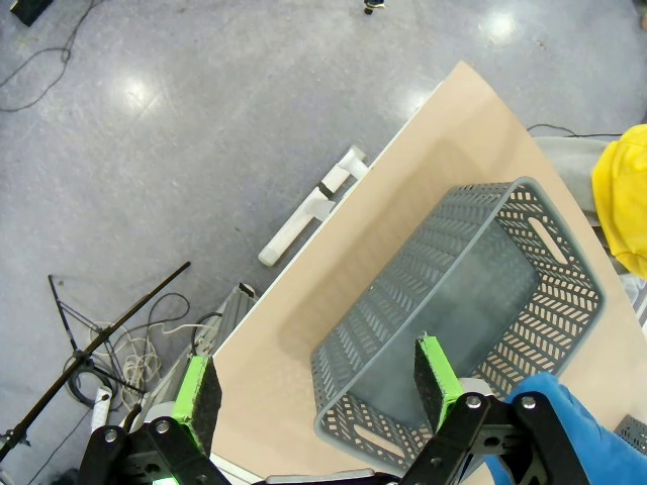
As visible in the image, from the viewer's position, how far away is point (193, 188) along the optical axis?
1.189m

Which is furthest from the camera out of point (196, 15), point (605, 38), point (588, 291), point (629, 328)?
point (605, 38)

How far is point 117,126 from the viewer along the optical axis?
1.099 meters

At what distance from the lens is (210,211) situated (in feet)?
3.977

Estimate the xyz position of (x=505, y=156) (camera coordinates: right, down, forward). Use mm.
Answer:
(232, -113, 416)

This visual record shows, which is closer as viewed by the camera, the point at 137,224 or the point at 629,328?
the point at 629,328

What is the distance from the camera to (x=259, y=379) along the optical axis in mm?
416

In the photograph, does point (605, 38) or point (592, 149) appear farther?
point (605, 38)

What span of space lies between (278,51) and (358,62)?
0.942 ft

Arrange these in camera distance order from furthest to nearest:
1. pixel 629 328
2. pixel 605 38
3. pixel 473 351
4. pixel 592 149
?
pixel 605 38 > pixel 592 149 > pixel 629 328 > pixel 473 351

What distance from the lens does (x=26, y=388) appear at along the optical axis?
1.214 metres

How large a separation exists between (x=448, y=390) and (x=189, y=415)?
0.078m

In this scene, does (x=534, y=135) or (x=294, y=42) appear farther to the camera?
(x=534, y=135)

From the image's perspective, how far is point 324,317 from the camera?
1.358 feet

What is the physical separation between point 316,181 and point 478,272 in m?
0.885

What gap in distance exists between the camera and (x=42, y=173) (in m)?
1.069

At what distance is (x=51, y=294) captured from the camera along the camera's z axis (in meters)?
1.162

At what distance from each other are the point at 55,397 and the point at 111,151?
1.138 m

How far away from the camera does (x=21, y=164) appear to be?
1.040m

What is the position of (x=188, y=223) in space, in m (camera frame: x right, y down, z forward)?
(-0.466, -0.074, 1.207)

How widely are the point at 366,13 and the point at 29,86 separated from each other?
1.336 meters

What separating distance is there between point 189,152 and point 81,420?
1304mm

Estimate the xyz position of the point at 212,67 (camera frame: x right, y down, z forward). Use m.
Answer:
(-0.382, -0.615, 1.123)
